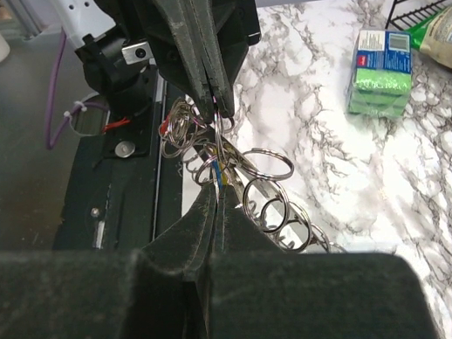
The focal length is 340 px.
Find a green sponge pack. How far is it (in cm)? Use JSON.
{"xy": [380, 89], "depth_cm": 45.6}
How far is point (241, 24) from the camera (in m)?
0.18
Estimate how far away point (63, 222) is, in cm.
44.5
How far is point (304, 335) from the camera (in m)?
0.03
